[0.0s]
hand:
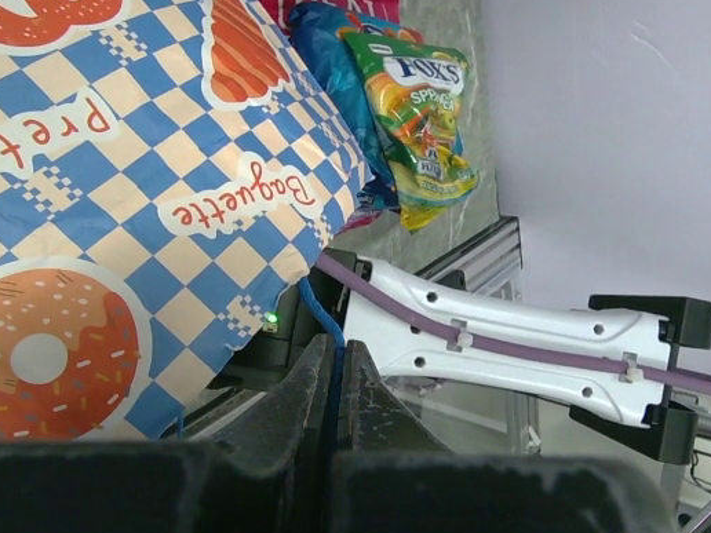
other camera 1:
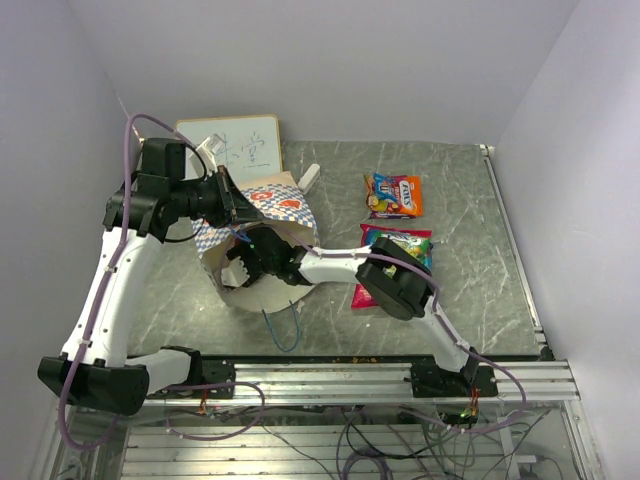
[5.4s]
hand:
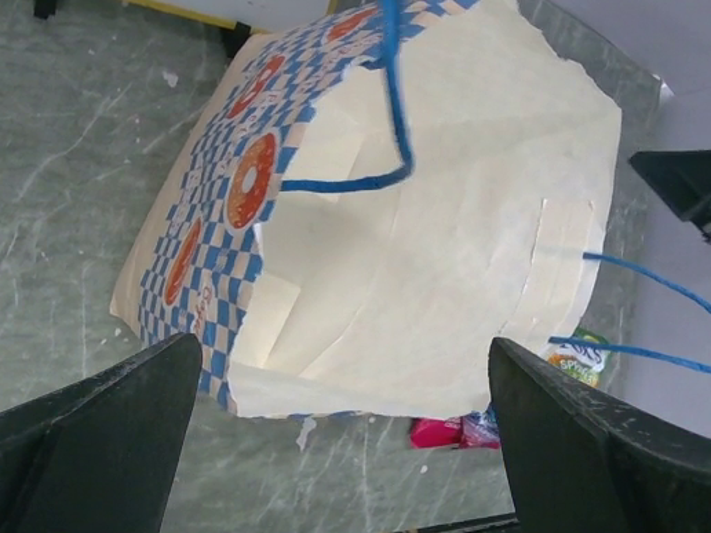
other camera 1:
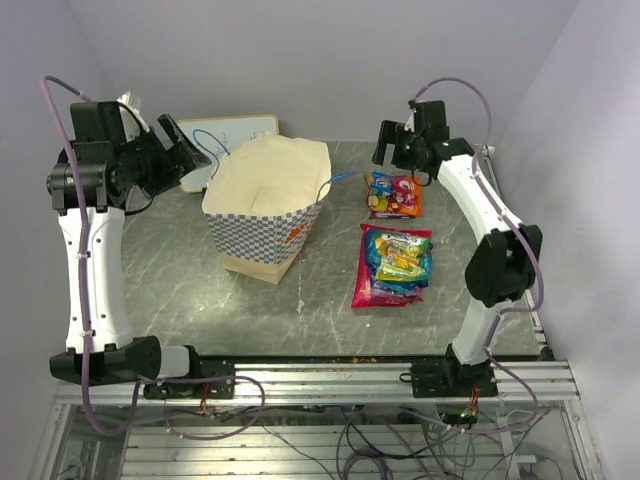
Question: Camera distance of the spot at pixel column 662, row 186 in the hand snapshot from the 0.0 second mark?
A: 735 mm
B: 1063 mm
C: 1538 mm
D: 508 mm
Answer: A

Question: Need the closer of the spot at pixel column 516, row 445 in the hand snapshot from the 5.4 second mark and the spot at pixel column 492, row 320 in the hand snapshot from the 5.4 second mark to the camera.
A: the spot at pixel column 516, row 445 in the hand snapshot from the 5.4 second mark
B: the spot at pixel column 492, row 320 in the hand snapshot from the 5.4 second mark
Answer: A

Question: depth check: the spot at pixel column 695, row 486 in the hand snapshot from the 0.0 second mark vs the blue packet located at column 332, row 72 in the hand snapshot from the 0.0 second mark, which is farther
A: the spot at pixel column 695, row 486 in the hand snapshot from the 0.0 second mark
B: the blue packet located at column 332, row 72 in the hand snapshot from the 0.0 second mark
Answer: A

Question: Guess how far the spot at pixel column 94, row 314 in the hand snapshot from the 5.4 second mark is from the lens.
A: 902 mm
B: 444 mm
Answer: B

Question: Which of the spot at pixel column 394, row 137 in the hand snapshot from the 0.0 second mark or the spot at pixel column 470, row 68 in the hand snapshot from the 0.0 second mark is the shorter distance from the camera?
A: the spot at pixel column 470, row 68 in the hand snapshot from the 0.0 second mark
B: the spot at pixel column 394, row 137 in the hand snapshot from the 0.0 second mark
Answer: B

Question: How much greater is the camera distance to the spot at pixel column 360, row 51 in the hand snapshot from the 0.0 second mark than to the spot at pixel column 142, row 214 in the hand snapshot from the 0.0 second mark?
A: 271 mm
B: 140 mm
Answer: A

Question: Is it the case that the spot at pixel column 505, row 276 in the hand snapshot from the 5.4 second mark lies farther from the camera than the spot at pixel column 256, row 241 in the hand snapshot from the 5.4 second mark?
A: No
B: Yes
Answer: B

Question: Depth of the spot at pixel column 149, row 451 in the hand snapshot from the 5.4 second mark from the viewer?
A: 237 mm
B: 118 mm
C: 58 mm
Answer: B

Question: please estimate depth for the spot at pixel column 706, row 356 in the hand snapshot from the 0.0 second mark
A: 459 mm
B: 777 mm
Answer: B

